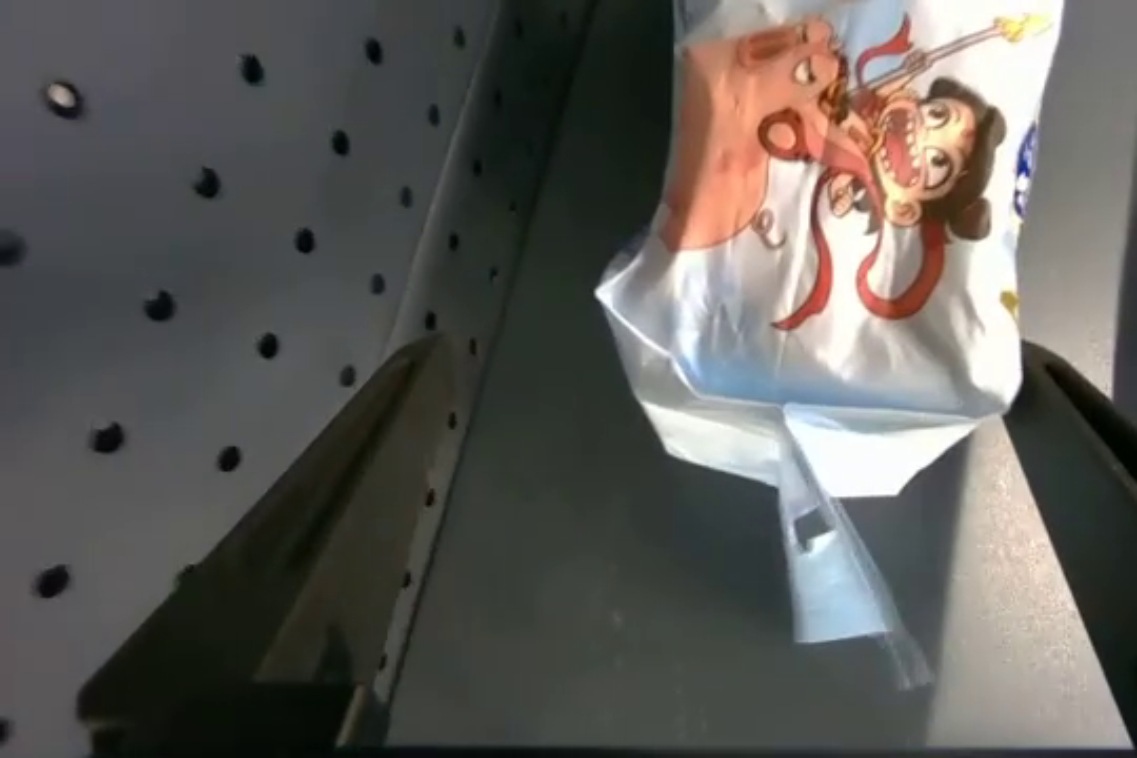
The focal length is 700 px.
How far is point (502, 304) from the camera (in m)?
0.24
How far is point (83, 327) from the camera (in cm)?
12.2
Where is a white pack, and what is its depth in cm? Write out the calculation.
Position in the image: (807, 297)
Edge pixels: (601, 300), (1018, 346)
Span in the image = √((1018 - 601)² + (346 - 300)²) = 420 px
Real span ≈ 6.4 cm
Depth = focal length × real span / span in the image = 700 × 6.4 / 420 = 10.7 cm
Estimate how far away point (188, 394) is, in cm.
14.2
